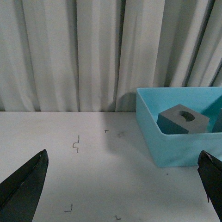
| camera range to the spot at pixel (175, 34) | 20.6 inches. |
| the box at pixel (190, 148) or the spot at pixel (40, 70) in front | The box at pixel (190, 148). |
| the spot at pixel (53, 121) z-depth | 22.5 inches. |
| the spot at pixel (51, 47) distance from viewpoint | 19.3 inches. |
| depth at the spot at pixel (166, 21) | 19.6 inches. |
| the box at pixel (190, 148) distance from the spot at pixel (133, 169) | 5.2 inches. |
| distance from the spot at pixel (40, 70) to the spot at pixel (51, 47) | 2.9 inches. |
